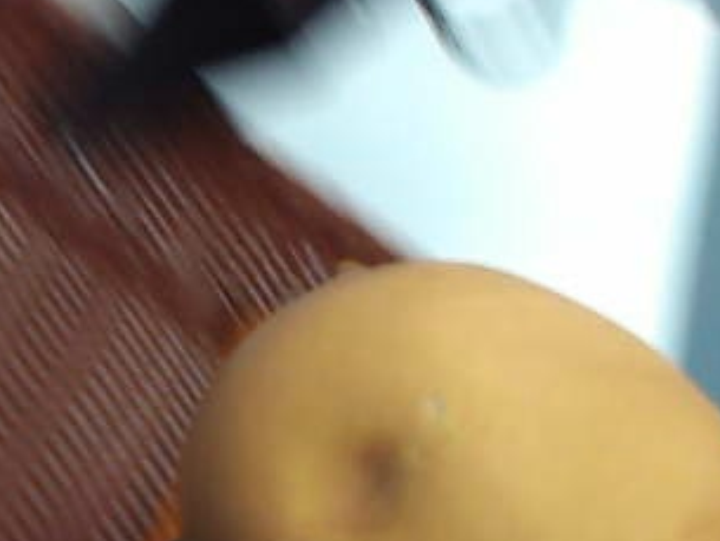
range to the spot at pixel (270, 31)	304 millimeters.
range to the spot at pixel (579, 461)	87 millimeters.
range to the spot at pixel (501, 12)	690 millimeters.
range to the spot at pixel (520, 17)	693 millimeters.
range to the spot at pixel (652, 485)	87 millimeters.
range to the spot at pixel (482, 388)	89 millimeters.
